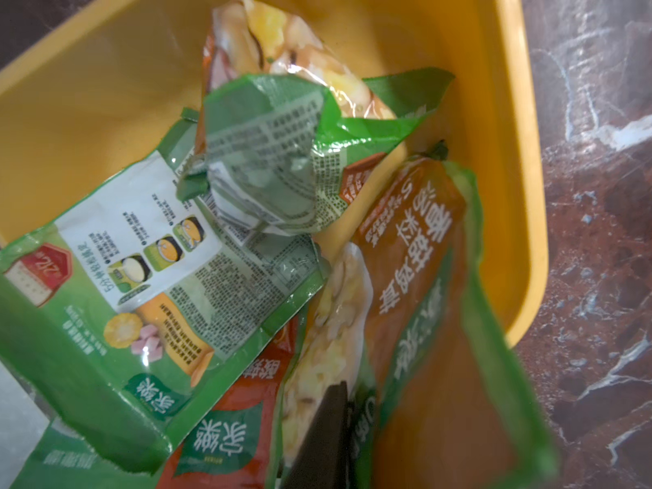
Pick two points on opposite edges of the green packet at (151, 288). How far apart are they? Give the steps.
Actual span ≈ 12.3 cm
Edge pixels: (71, 208), (238, 375)
Span in the image = √((238 − 71)² + (375 − 208)²) = 236 px
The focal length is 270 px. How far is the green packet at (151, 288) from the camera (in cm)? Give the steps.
Depth = focal length × actual span / span in the image = 270 × 12.3 / 236 = 14.1 cm
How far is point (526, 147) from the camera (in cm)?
8.1
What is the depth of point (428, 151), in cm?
13.7
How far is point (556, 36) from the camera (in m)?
0.12
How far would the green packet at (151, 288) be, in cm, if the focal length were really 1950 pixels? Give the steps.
Depth = focal length × actual span / span in the image = 1950 × 12.3 / 236 = 101.6 cm
